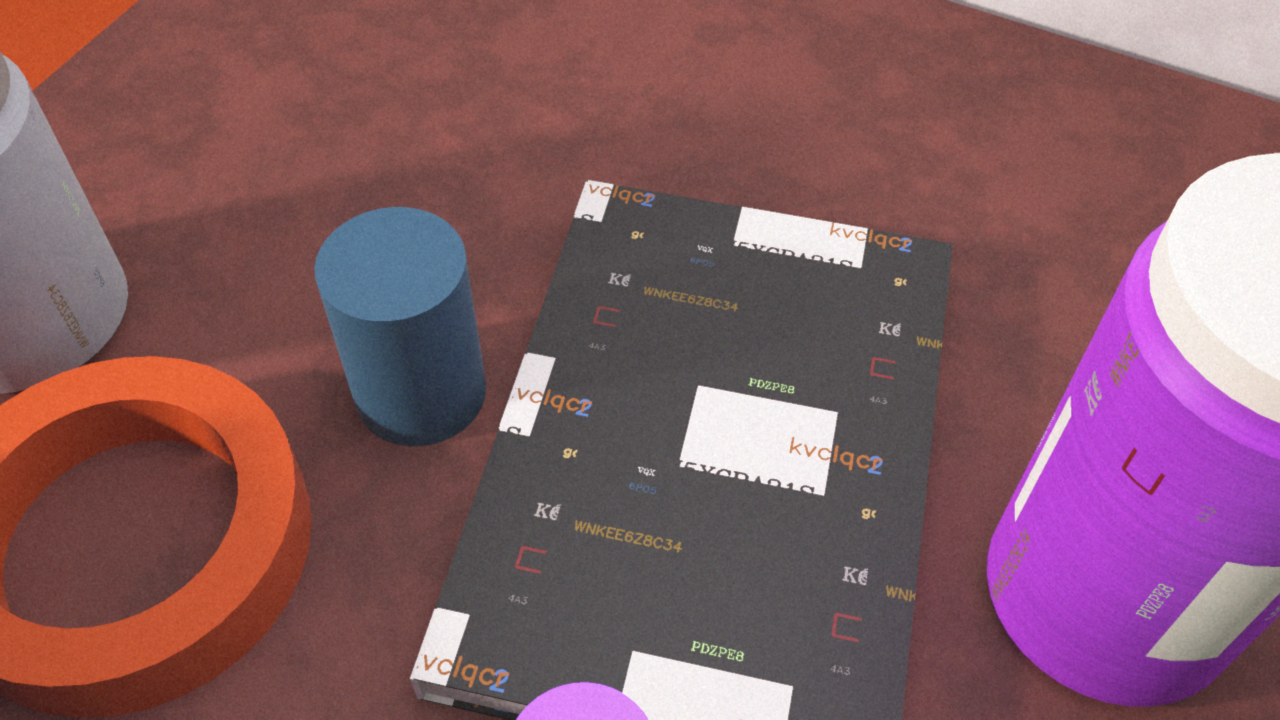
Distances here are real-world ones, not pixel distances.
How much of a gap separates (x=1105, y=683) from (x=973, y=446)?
0.298 ft

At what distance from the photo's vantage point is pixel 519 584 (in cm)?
35.7

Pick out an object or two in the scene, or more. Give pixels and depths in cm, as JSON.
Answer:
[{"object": "cylinder", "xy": [404, 323], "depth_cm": 35.2}]

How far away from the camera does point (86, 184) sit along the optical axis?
471 millimetres

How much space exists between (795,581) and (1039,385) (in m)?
0.123

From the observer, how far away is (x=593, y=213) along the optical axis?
442mm

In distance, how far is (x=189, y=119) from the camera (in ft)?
1.614

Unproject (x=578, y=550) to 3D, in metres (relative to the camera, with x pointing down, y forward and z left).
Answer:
(0.056, 0.363, 0.018)

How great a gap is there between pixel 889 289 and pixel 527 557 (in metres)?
0.156

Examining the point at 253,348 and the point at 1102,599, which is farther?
the point at 253,348

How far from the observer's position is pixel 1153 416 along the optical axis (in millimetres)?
264

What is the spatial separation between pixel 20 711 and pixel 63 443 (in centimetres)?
8.3

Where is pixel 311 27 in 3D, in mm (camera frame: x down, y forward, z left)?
(-141, 526, 139)

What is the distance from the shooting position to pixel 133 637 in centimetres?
33.8

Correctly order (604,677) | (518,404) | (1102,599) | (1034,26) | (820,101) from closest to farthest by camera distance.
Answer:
(1102,599) → (604,677) → (518,404) → (820,101) → (1034,26)

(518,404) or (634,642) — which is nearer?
(634,642)

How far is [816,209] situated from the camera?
18.36 inches

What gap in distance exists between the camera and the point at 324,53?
1.693 ft
